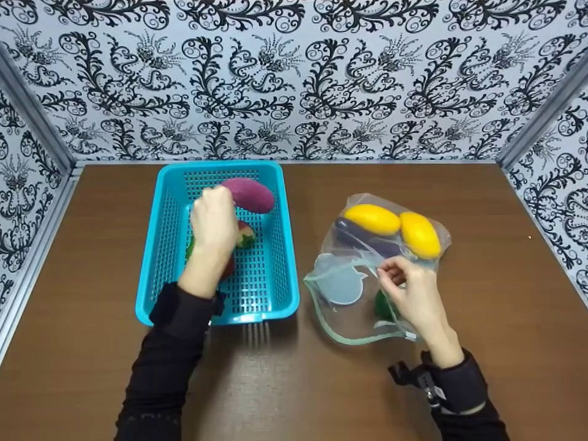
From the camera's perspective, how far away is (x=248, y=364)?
22.07 inches

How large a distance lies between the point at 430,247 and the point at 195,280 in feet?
1.64

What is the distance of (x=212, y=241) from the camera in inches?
15.33

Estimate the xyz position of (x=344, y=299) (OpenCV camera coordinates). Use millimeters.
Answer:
(96, 152, 629)

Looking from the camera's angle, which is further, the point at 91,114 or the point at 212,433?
the point at 91,114

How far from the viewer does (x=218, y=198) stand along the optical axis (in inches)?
15.86

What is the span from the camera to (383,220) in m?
0.71

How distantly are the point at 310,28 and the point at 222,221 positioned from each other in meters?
0.41

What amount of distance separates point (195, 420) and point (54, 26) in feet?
2.41

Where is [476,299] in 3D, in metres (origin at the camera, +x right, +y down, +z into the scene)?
(0.369, 0.159, 0.690)

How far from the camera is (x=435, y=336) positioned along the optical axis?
1.404 feet

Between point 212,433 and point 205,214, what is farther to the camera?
point 212,433

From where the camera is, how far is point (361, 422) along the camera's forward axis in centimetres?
52.5

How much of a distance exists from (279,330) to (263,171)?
33.5cm

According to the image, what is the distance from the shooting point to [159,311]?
37.2 cm

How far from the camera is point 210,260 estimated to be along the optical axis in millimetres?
385

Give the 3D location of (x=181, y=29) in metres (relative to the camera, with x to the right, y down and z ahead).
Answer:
(-0.206, -0.349, 0.566)

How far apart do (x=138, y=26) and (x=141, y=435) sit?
0.64 meters

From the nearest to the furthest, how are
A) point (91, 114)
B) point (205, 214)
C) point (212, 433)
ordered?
point (205, 214)
point (212, 433)
point (91, 114)

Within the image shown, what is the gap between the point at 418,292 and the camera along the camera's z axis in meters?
0.44

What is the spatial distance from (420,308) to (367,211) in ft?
1.02

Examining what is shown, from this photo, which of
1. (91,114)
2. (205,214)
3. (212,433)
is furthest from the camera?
(91,114)
